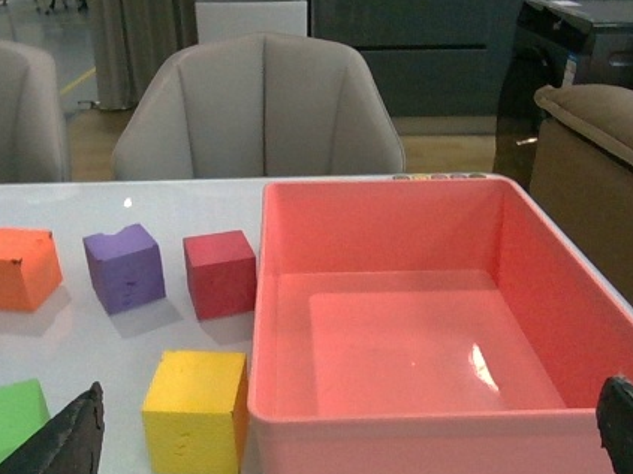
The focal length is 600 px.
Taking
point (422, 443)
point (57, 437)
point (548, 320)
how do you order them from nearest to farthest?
1. point (57, 437)
2. point (422, 443)
3. point (548, 320)

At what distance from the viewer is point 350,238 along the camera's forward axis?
617mm

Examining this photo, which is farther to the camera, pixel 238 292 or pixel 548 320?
pixel 238 292

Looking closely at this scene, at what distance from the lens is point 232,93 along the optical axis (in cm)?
105.7

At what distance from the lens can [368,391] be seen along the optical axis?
47.8cm

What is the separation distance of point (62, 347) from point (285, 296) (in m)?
0.216

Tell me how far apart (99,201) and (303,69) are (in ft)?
1.435

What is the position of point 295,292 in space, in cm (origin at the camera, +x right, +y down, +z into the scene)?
(-2.2, 5.6, 60.1)

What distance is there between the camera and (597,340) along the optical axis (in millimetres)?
425

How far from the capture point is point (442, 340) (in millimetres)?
538

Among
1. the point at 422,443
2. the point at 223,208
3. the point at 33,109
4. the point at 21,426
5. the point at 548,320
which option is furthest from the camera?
the point at 33,109

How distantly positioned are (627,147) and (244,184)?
2.970 ft

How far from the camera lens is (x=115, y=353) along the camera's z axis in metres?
0.518

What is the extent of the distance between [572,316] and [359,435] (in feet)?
0.759

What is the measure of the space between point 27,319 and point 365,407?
1.111ft

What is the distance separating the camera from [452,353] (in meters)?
0.521

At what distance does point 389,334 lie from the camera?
0.544 metres

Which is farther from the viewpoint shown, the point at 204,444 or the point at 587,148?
the point at 587,148

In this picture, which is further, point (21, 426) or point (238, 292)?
point (238, 292)

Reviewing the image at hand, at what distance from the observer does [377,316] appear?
56.7cm

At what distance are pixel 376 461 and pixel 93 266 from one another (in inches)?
13.90

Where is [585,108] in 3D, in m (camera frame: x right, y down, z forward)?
(0.657, -0.313, 1.511)

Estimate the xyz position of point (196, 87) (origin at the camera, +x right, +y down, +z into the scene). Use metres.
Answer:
(-0.209, -0.260, 1.039)
